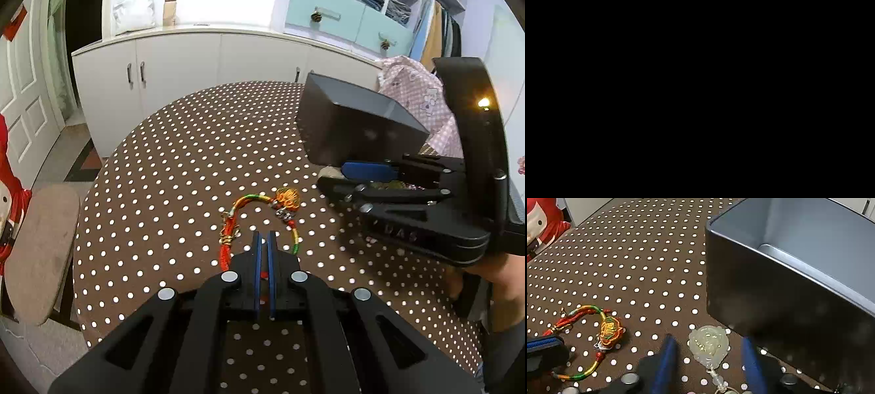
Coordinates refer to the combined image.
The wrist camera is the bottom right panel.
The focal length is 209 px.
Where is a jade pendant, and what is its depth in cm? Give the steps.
Location: (711, 347)
Endpoints: (692, 331), (726, 356)
Size in pixels = √((726 − 692)² + (356 − 331)²) = 42 px
True size ≈ 2.6 cm
Depth = focal length × true size ÷ size in pixels = 209 × 2.6 ÷ 42 = 12.9 cm
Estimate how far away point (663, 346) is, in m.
0.105
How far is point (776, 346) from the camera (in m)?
0.114
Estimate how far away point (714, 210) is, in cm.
22.4
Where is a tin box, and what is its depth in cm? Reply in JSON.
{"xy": [808, 325], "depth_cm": 8.4}
